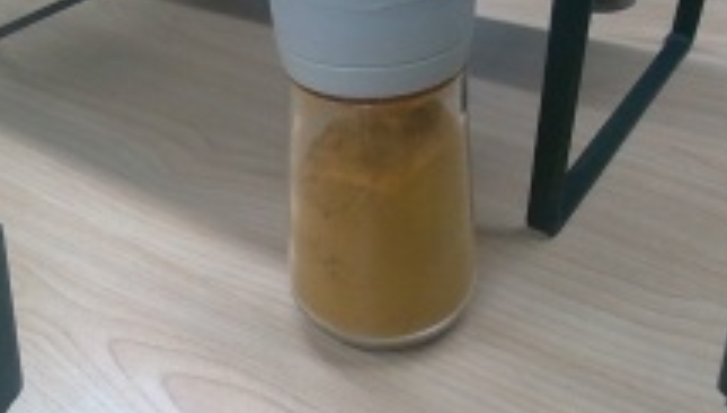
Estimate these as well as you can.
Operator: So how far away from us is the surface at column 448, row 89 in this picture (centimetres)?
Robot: 22.9
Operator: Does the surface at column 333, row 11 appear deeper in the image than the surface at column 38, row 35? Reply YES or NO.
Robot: NO.
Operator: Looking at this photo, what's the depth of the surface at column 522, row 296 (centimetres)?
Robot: 30.6
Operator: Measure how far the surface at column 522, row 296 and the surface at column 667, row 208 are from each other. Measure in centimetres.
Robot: 9.4
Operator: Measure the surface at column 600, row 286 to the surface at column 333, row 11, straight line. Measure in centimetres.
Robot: 17.3
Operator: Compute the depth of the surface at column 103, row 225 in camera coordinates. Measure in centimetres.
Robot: 35.2
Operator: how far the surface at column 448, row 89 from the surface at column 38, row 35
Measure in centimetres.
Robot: 41.9
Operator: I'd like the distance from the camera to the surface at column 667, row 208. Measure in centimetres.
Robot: 35.0
